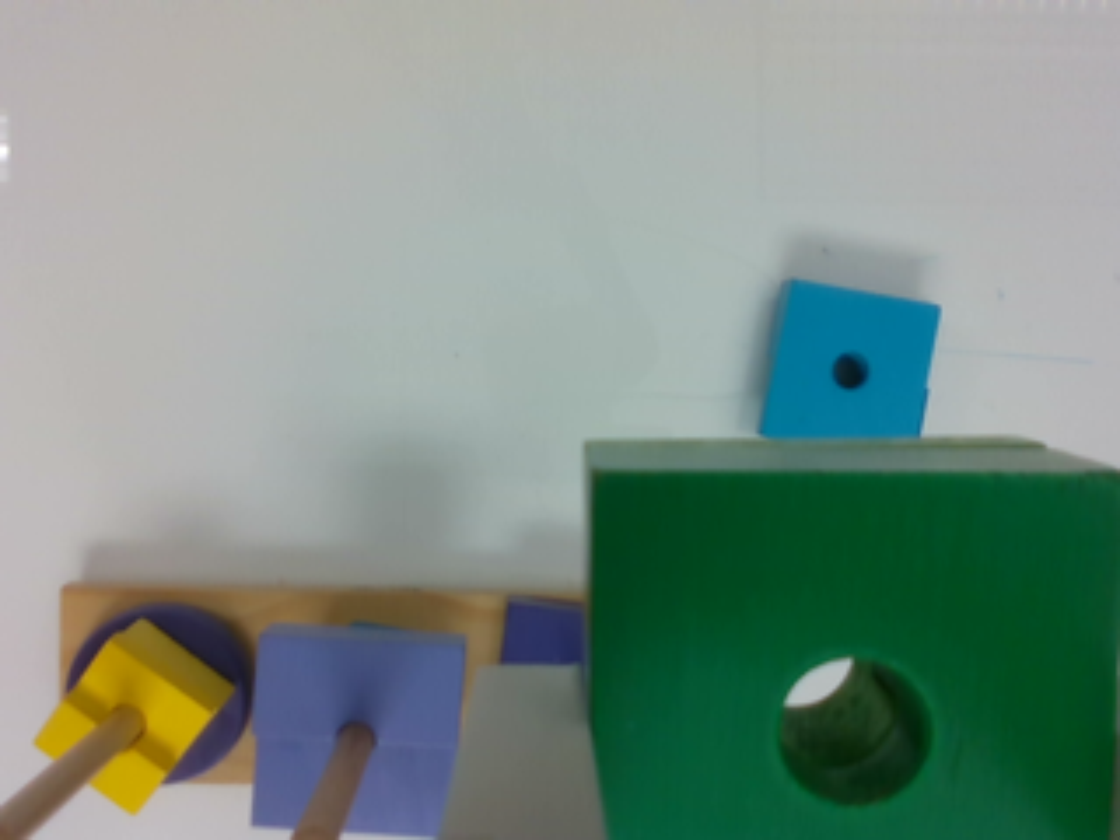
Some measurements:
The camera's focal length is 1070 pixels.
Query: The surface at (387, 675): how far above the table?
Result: 9 cm
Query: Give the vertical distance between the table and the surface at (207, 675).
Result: 5 cm
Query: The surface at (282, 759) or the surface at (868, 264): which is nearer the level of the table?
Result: the surface at (868, 264)
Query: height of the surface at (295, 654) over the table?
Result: 9 cm
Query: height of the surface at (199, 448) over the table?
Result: 0 cm
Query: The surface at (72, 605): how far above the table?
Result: 2 cm
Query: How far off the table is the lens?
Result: 50 cm
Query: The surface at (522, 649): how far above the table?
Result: 3 cm
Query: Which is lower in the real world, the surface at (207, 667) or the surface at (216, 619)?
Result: the surface at (216, 619)
